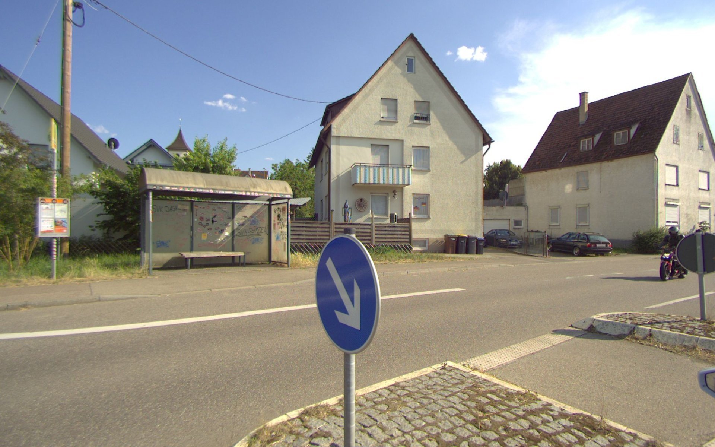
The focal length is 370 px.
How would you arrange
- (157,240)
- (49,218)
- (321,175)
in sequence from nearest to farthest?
(49,218) < (157,240) < (321,175)

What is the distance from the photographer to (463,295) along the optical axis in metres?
7.73

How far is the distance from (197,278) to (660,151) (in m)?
30.9

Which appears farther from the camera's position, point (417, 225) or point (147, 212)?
point (417, 225)

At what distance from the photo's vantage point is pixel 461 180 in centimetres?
2203

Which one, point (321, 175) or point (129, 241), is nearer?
point (129, 241)

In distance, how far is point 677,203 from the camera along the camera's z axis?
26978 mm

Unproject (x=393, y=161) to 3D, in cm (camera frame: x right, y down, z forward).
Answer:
(189, -353, 2100)

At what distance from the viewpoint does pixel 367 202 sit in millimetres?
20920

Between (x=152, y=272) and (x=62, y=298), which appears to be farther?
(x=152, y=272)

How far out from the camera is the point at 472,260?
14.3m

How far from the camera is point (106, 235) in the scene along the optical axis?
566 inches

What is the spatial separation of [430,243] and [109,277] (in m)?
16.5

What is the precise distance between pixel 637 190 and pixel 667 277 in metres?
18.1

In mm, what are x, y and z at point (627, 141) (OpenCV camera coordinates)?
(19497, -5924, 26736)

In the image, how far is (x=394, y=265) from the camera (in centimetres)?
1227

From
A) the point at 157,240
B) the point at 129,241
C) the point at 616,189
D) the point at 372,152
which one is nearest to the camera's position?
the point at 157,240

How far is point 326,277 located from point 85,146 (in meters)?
20.3

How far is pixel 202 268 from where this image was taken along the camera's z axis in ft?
34.3

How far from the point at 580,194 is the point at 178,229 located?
29.6 metres

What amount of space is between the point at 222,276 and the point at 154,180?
292 cm

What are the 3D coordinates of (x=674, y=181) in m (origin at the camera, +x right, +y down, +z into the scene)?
(23.00, -3.17, 26.82)

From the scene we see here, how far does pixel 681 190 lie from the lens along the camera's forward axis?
27.3 m
